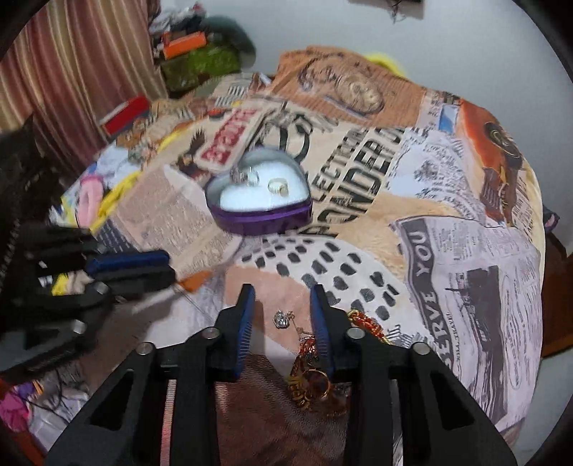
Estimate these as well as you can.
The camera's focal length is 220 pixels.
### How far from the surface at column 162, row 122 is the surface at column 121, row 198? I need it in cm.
62.7 cm

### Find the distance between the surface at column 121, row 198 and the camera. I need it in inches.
10.4 in

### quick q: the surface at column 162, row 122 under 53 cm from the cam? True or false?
False

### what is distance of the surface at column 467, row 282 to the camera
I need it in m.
0.152 m

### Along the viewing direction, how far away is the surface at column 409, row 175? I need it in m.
0.225 m

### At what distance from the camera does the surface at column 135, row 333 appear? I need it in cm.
12.1 cm

